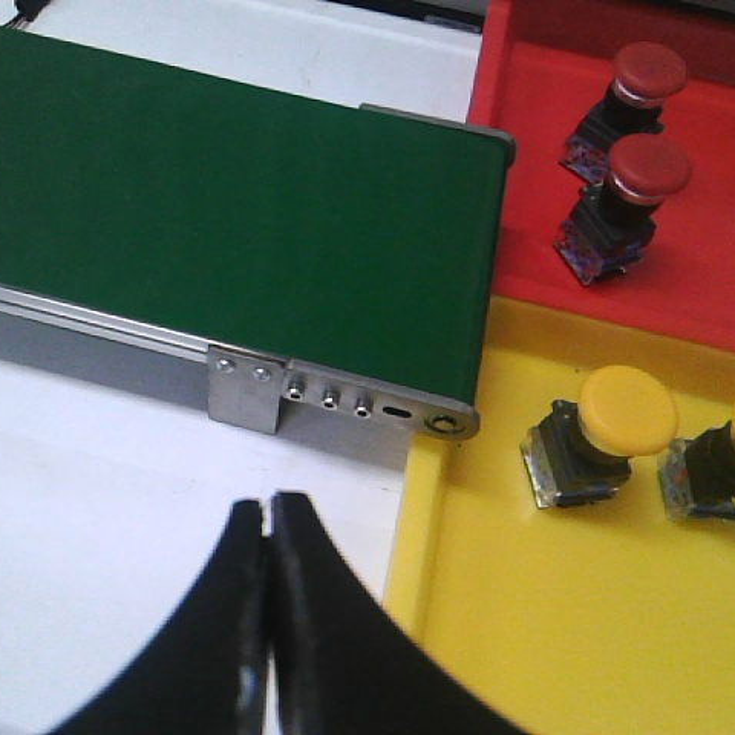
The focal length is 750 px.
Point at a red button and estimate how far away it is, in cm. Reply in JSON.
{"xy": [650, 69], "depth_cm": 38.5}
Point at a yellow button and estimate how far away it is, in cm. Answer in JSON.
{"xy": [630, 420], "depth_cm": 28.6}
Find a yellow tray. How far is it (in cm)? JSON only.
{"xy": [602, 619], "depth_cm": 32.1}
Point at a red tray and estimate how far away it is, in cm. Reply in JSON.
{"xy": [548, 49], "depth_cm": 50.2}
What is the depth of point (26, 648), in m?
0.31
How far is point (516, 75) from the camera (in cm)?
49.1
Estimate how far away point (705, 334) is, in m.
0.36
